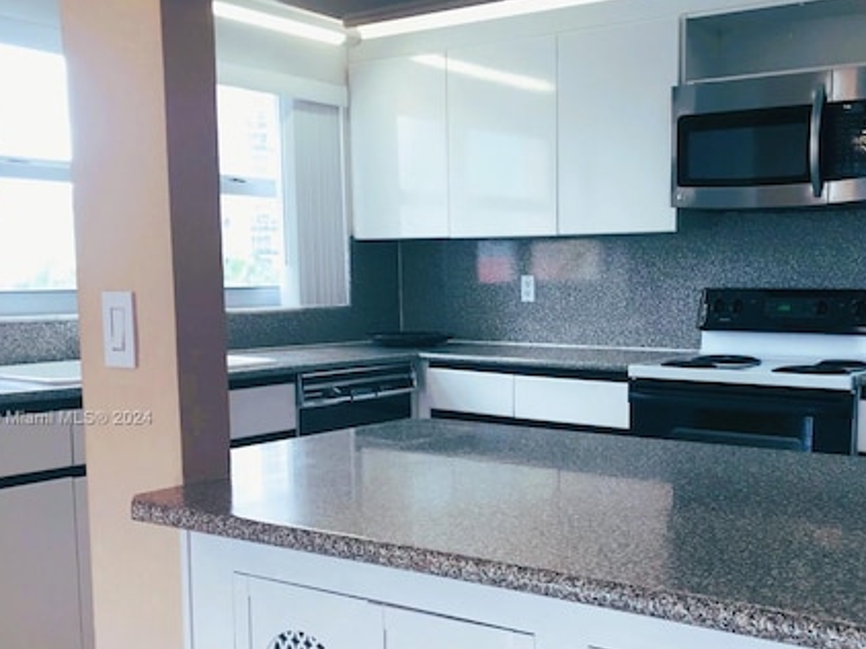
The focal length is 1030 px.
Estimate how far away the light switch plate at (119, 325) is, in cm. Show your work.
Opposite edges: (117, 291), (120, 368)
Physical size ≈ 12.8 cm
Apparent size = √((120 − 117)² + (368 − 291)²) = 77 px
Depth = focal length × physical size / apparent size = 1030 × 12.8 / 77 = 171.2 cm
